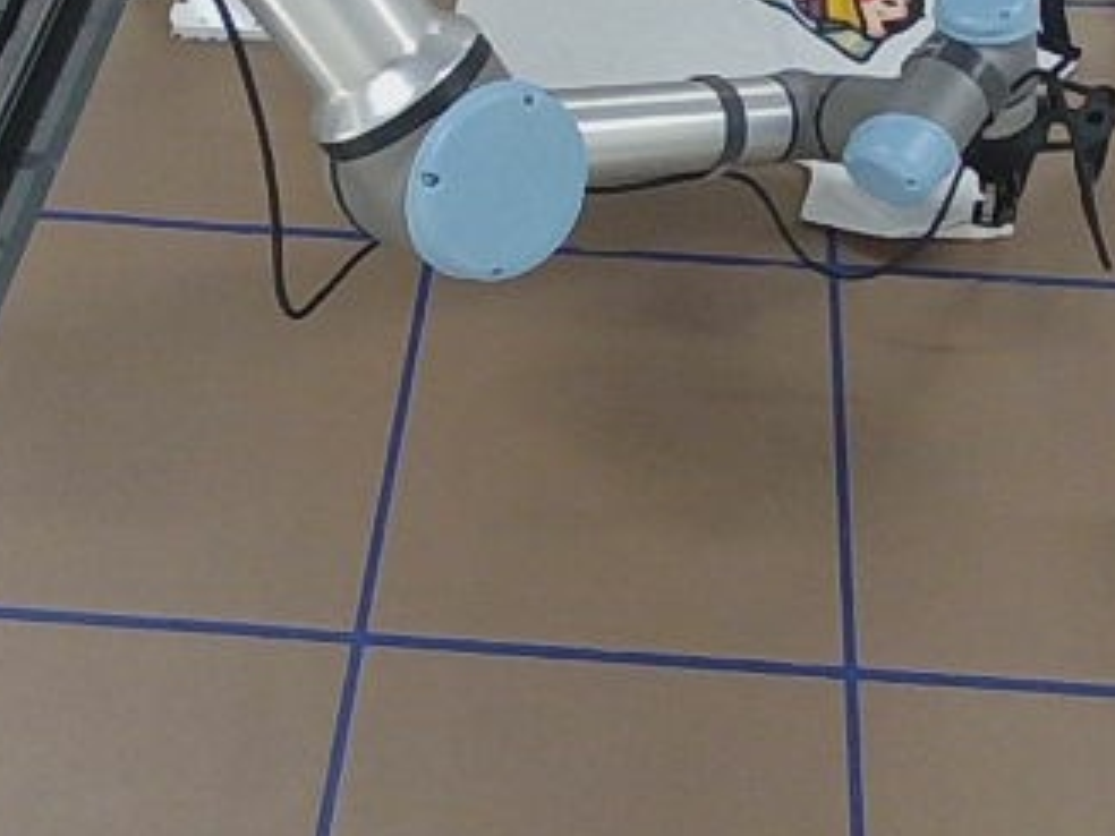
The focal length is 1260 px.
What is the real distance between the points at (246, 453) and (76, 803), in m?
0.306
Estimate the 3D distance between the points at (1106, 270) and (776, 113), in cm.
43.8
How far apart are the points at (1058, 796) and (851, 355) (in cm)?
41.0
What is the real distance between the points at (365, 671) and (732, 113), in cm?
53.2
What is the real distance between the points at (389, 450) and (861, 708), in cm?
45.6
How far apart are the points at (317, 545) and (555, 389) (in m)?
0.251
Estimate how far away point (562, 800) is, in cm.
95.2
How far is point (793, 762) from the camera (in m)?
0.966
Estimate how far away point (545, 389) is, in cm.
115.6
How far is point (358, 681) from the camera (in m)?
1.002
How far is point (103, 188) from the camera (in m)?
1.290
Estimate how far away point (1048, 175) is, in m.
1.311
